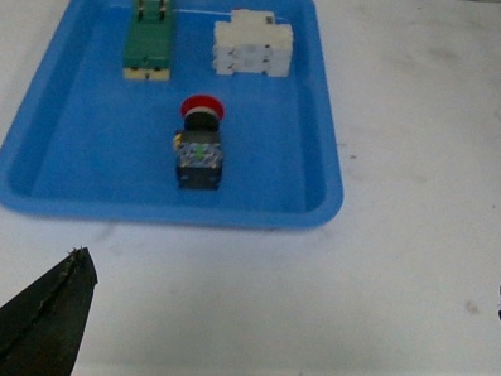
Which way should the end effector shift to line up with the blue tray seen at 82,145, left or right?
left
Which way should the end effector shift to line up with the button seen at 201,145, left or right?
left
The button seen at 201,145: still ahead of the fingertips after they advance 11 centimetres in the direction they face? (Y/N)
Y
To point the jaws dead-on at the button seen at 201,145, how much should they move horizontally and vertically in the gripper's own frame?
4.3 centimetres left; 12.7 centimetres down
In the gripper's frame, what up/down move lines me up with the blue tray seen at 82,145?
14.3 centimetres down
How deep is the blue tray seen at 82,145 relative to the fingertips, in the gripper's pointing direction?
30.0 centimetres
